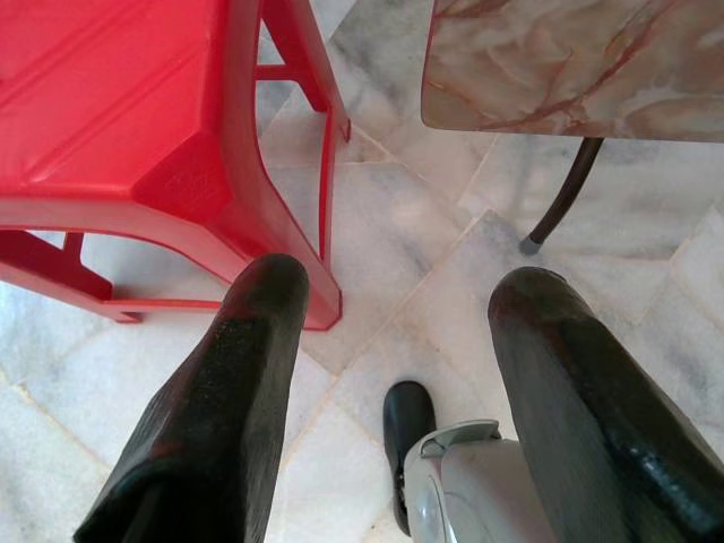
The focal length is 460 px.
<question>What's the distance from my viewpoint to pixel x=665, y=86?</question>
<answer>37.4 cm.</answer>
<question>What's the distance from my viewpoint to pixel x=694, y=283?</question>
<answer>66.5 cm.</answer>
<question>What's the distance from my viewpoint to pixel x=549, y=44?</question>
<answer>33.5 cm.</answer>
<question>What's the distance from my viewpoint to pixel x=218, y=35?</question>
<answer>25.4 cm.</answer>
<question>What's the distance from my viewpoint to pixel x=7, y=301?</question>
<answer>68.7 cm.</answer>
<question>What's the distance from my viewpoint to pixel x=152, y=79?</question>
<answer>24.1 cm.</answer>
